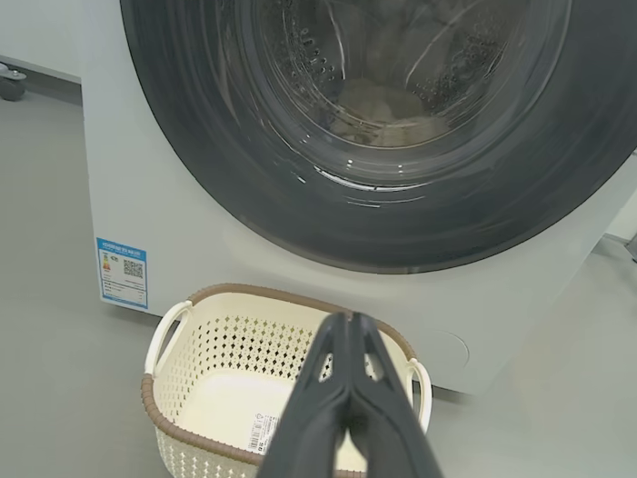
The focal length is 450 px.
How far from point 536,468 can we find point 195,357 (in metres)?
0.514

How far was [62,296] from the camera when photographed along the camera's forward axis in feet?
2.270

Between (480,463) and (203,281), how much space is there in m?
0.466

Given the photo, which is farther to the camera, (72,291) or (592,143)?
(72,291)

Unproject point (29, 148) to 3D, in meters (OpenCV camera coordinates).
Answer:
(-0.641, -0.200, 1.016)

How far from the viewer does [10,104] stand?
3.839ft

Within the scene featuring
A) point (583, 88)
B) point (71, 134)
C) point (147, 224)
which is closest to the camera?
point (583, 88)

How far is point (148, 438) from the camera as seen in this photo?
1.759ft

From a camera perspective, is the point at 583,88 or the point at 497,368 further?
the point at 497,368

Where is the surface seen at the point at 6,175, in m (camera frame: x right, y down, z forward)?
(-0.623, -0.126, 0.913)

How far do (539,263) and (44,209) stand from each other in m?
0.854

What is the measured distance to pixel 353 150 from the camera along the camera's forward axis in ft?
1.671

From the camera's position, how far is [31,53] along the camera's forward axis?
45.58 inches

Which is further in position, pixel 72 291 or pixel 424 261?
pixel 72 291

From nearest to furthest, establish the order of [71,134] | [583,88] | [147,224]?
[583,88]
[147,224]
[71,134]

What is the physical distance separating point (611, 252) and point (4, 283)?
1.503 m

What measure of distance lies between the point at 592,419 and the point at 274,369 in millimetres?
554

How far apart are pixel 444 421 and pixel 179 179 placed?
50.3 centimetres

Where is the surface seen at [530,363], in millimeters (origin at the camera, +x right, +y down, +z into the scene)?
(398, 235, 794)

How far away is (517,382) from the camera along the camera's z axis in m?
0.745

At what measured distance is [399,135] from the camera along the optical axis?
49.4cm

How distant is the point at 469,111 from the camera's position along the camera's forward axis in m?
0.459

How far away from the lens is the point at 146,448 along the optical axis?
52.5 cm
